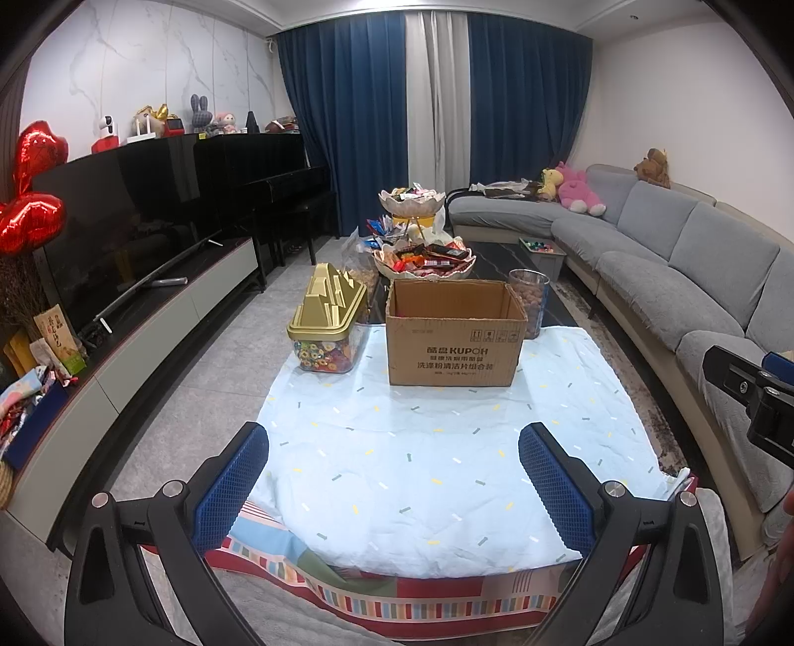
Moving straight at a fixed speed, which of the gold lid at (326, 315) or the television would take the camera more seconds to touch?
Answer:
the television
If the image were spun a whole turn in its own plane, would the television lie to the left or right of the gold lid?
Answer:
left
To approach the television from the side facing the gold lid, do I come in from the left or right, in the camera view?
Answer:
right
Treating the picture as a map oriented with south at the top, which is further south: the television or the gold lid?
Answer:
the television
